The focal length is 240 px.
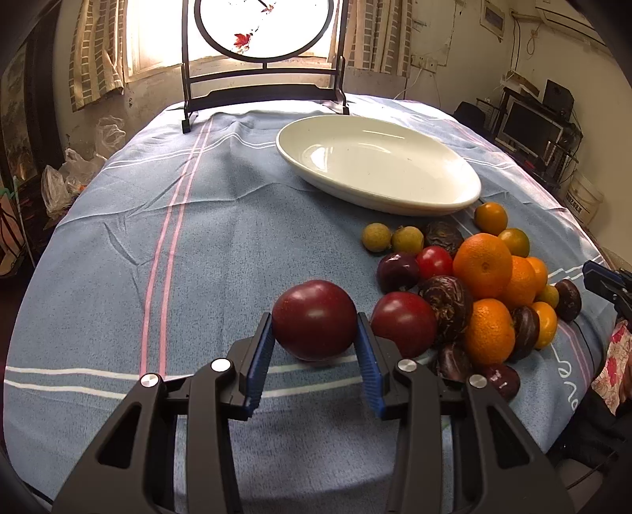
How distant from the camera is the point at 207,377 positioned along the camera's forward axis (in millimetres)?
69

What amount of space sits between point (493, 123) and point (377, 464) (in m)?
1.92

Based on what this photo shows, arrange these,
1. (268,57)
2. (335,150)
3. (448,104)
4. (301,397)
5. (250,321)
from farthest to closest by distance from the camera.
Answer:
1. (448,104)
2. (268,57)
3. (335,150)
4. (250,321)
5. (301,397)

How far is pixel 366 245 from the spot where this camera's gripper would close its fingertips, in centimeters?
8.0

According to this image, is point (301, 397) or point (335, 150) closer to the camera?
point (301, 397)

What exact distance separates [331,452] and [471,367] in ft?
0.28

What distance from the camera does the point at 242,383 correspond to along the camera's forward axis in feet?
0.23

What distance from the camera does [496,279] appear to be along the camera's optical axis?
12.0 cm

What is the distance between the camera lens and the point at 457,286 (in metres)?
0.12

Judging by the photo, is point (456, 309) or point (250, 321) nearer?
point (456, 309)

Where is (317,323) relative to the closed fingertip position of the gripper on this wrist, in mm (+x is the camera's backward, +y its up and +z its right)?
(30, 8, 2)

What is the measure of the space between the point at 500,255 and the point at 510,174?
1.469ft

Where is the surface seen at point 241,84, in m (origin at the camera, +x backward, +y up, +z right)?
(-0.929, 0.860, -0.351)

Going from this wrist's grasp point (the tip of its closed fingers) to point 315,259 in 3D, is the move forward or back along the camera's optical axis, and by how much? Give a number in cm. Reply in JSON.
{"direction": "forward", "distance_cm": 4.6}

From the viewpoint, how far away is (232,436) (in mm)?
91

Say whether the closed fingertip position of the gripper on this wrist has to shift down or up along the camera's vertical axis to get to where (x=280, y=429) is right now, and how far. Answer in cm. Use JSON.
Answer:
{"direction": "down", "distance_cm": 4.8}

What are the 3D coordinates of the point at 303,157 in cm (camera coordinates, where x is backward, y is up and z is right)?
(-27.4, 12.3, -1.2)

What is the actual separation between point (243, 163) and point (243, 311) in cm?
17.5

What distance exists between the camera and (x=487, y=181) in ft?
0.95

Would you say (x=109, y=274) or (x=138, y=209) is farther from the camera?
(x=138, y=209)

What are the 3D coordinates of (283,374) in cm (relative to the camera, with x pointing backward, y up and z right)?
(-12.0, -6.2, -1.6)

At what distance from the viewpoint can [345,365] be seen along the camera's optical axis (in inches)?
4.96

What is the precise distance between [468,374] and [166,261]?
8.40 inches

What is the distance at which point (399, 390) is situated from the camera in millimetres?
68

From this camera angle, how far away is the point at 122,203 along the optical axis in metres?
0.21

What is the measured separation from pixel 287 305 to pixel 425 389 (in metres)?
0.07

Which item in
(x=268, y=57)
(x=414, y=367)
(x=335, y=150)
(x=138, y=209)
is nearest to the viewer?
(x=414, y=367)
